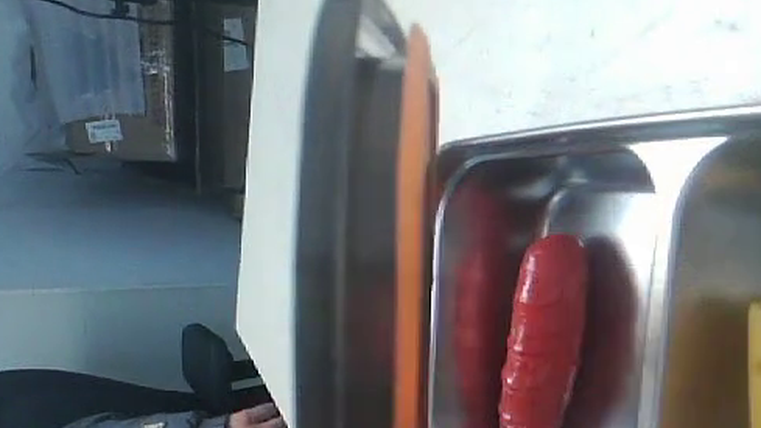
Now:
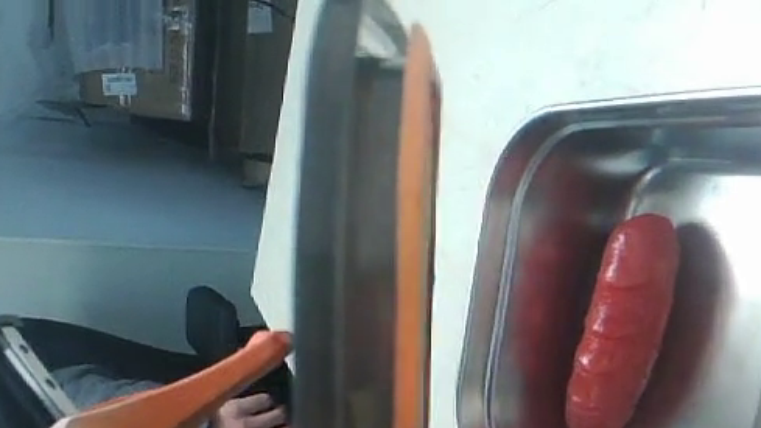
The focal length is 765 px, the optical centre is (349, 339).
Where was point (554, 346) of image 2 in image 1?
[485, 366]
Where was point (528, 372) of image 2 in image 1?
[461, 394]
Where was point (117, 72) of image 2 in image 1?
[101, 119]
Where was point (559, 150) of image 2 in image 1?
[463, 182]
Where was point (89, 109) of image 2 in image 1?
[77, 158]
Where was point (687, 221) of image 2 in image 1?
[592, 240]
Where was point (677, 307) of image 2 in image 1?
[592, 322]
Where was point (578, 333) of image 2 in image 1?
[503, 353]
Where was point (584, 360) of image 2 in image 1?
[509, 378]
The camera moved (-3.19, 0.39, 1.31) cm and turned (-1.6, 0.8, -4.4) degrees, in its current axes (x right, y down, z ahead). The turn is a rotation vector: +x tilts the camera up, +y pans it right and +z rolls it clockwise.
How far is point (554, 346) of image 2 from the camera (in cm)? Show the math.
In image 1: (485, 366)
Lens distortion: small
With the camera's turn undone = (485, 366) rotated by (1.6, -0.8, 4.4) degrees = (472, 355)
Disparity in x = 472 - 554 = -82 px
Pixels from centre = 472 - 349 = 123 px
Depth = (focal length * move right - pixels from centre * move ahead) / disparity = (765 * (-3.19) - 123 * 1.31) / (-82) = (-2440.35 - 161.13) / (-82) = -2601.48 / (-82) = 31.7 cm
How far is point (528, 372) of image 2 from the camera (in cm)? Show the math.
In image 1: (461, 394)
Lens distortion: small
With the camera's turn undone = (461, 394) rotated by (1.6, -0.8, 4.4) degrees = (446, 380)
Disparity in x = 446 - 528 = -82 px
Pixels from centre = 446 - 349 = 97 px
Depth = (focal length * move right - pixels from centre * move ahead) / disparity = (765 * (-3.19) - 97 * 1.31) / (-82) = (-2440.35 - 127.07) / (-82) = -2567.42 / (-82) = 31.3 cm
